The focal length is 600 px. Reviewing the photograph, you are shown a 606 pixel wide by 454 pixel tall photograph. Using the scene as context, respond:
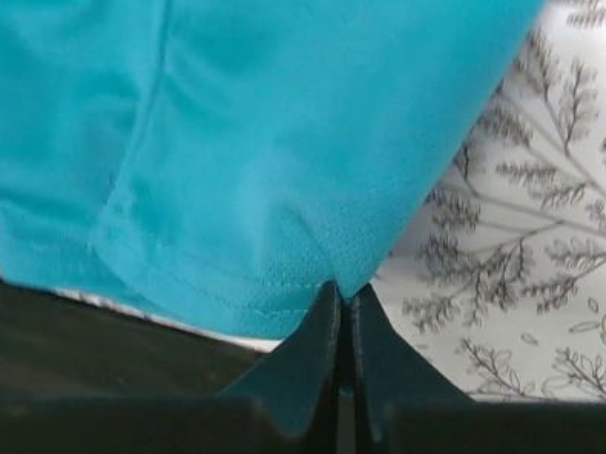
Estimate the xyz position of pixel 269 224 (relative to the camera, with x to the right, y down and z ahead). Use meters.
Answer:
(-0.009, -0.001, 0.165)

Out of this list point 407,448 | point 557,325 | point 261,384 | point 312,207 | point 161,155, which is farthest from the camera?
point 161,155

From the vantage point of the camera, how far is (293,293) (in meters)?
0.157

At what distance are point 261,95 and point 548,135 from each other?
8.8cm

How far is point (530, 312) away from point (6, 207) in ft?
0.585

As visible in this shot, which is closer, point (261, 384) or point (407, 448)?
point (407, 448)

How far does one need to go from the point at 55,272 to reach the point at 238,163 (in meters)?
0.078

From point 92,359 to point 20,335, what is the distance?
0.045m

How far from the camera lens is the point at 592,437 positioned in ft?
0.103

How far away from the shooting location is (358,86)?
17.3 centimetres

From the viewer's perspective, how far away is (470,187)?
0.606ft

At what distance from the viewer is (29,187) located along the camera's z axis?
0.213 meters

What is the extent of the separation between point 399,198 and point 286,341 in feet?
0.209

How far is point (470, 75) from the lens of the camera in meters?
0.159

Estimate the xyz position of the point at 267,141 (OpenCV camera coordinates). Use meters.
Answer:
(-0.010, -0.026, 0.185)

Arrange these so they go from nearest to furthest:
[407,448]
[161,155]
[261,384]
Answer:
[407,448]
[261,384]
[161,155]

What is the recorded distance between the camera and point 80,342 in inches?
11.39

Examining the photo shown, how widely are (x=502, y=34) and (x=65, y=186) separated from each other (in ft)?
0.501

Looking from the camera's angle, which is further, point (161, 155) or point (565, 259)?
point (161, 155)

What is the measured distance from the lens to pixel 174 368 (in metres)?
0.269

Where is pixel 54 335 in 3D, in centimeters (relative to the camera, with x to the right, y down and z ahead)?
(-11.7, 5.1, 29.6)

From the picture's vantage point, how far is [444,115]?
0.158m
